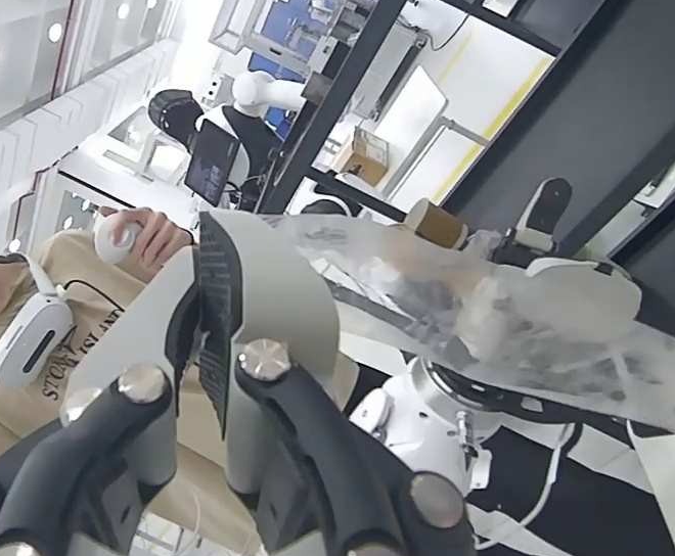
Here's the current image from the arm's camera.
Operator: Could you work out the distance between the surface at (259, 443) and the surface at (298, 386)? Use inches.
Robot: approximately 0.5 inches
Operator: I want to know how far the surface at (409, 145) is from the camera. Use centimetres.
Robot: approximately 160.9 centimetres
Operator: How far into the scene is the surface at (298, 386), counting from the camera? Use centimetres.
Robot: approximately 8.7 centimetres
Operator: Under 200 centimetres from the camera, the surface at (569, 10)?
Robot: yes
